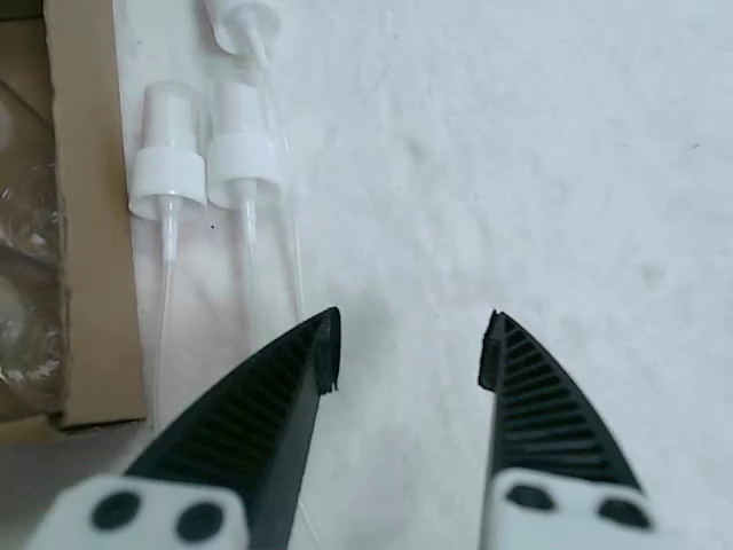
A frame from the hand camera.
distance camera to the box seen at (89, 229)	14.2 centimeters
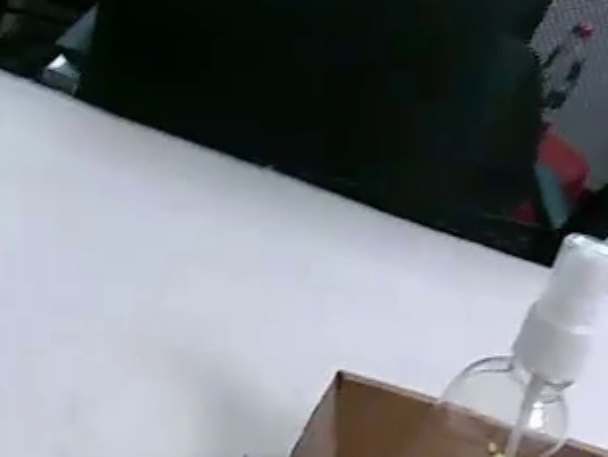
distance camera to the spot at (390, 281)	47.4 centimeters
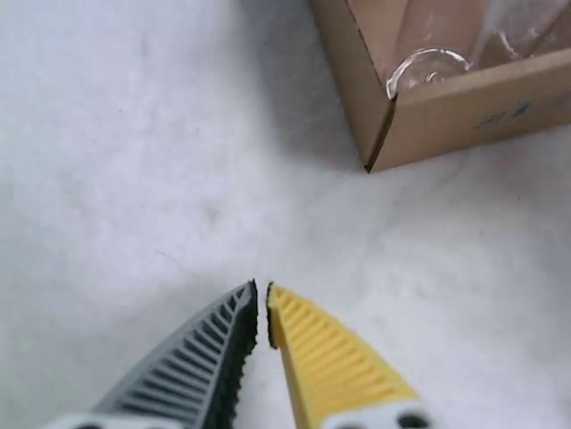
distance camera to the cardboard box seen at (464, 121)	15.4 centimeters
